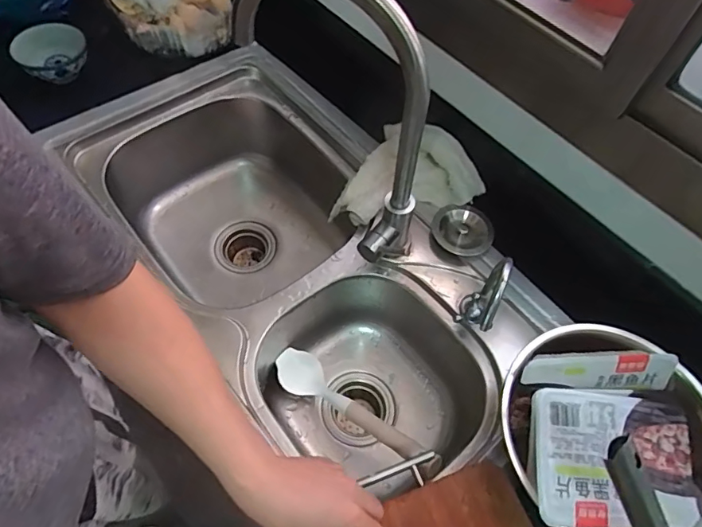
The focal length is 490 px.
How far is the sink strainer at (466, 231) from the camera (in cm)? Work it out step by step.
Edges: (430, 231), (494, 231)
True size across the view: about 9.4 cm
Size in pixels = 494 - 430 = 64 px
Depth = focal length * true size / size in pixels = 490 * 9.4 / 64 = 72.0 cm
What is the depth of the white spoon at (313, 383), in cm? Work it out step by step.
Edges: (276, 358), (440, 462)
True size across the view: about 26.4 cm
Size in pixels = sqrt((440 - 276)^2 + (462 - 358)^2) = 194 px
Depth = focal length * true size / size in pixels = 490 * 26.4 / 194 = 66.7 cm
